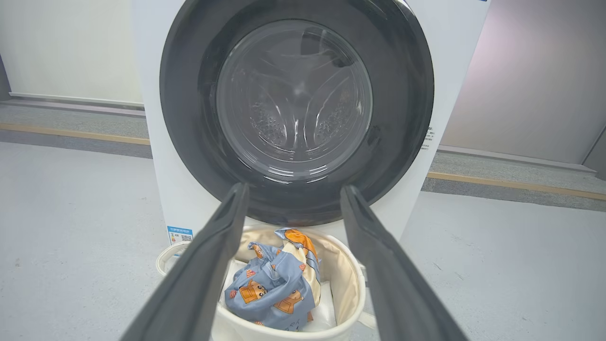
Does point (561,202) appear deeper in the image than the door at pixel (296,104)? Return a boolean. true
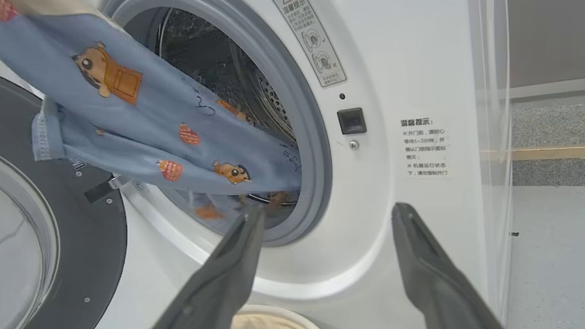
Does the washing machine door at pixel (84,298) appear deeper in the image than the garment at pixel (129,109)? Return a boolean. true
